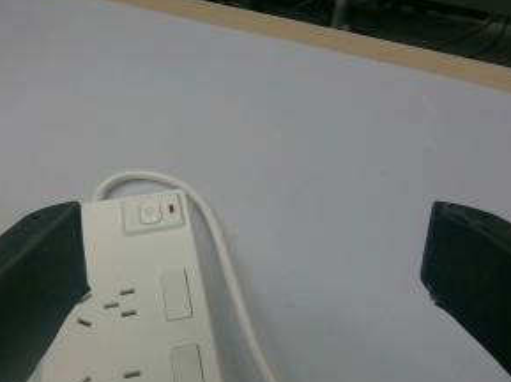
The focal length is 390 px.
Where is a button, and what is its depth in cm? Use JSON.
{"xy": [184, 356], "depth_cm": 19.0}
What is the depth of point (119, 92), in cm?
37.6
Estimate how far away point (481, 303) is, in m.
0.078
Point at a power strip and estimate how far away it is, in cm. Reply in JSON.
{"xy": [133, 354], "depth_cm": 19.1}
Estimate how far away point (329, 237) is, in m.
0.265
